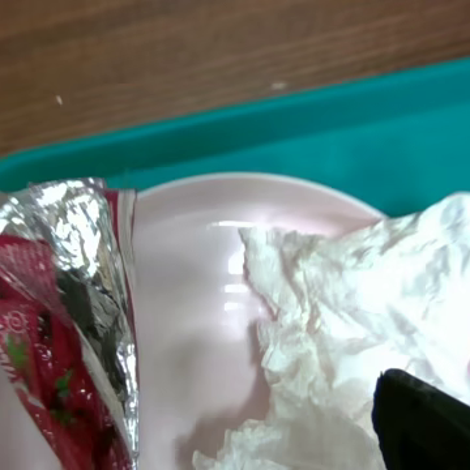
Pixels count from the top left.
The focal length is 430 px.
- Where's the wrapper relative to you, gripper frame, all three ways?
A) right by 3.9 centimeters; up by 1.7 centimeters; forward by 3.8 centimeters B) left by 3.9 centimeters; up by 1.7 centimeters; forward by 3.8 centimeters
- B) left by 3.9 centimeters; up by 1.7 centimeters; forward by 3.8 centimeters
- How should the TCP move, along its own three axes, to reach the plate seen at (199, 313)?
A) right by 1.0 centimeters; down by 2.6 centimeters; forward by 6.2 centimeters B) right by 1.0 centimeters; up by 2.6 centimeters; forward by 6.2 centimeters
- A) right by 1.0 centimeters; down by 2.6 centimeters; forward by 6.2 centimeters
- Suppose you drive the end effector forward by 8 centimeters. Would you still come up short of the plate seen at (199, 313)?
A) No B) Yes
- A) No
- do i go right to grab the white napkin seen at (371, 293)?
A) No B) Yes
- B) Yes
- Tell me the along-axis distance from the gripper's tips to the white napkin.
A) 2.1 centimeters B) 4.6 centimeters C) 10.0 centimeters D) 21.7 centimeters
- B) 4.6 centimeters
